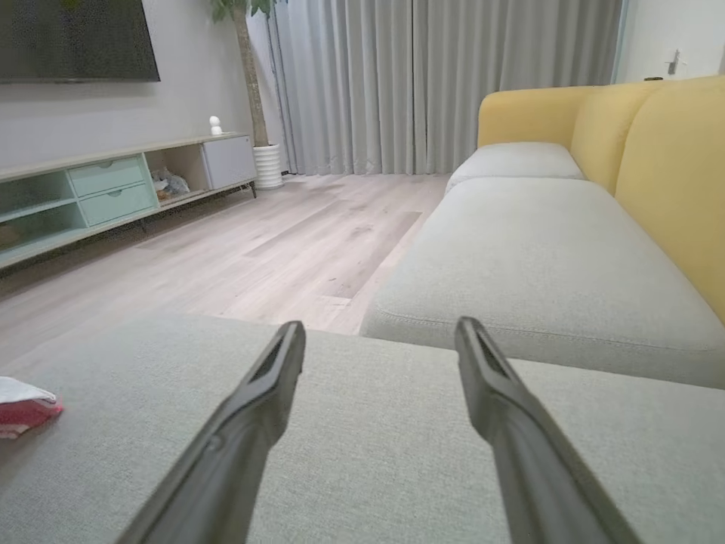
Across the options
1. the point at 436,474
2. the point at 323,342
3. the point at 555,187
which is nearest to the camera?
the point at 436,474

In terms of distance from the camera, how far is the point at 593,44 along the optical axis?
9.323 ft

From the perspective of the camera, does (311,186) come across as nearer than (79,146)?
No

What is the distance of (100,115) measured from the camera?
2.273 meters

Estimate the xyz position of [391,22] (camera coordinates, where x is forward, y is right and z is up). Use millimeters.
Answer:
(3274, 248, 2094)

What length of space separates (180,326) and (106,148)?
2338mm

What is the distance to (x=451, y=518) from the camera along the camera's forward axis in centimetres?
24.1

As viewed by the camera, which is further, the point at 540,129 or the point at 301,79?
the point at 301,79

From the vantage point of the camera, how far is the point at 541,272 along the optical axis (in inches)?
25.19

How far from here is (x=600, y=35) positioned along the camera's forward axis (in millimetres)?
2810

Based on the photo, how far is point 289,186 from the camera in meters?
3.479

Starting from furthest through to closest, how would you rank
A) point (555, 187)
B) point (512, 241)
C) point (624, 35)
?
point (624, 35) > point (555, 187) > point (512, 241)

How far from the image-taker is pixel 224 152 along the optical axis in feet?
9.026

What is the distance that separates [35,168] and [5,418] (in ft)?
6.137

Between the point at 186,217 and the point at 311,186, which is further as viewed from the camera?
the point at 311,186

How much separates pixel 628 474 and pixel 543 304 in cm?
32.9

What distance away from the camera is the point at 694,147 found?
76.3cm

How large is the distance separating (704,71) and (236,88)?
314.5 cm

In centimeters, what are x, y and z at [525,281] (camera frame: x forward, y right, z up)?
(61.7, 27.3, -1.6)

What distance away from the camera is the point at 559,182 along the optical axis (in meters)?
1.304

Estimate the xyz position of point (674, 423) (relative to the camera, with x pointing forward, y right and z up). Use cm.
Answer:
(30.4, 27.6, -13.3)

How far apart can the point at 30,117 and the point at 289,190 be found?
1755 millimetres

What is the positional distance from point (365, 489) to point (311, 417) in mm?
96
